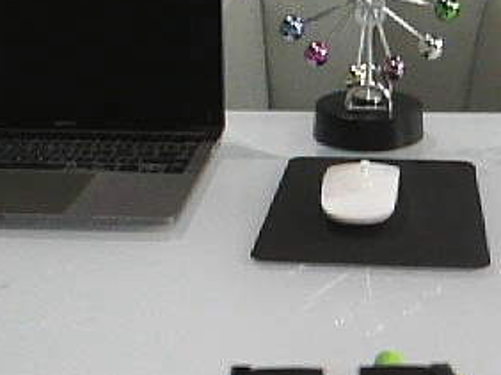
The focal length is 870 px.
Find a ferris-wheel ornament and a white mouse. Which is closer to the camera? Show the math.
Ferris-wheel ornament: at (365, 114), depth ≈ 81.0 cm
White mouse: at (361, 189), depth ≈ 65.4 cm
Comparison: 65.4 < 81.0
Closer: white mouse
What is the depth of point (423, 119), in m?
0.892
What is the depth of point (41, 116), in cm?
84.3
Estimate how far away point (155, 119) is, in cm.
83.6
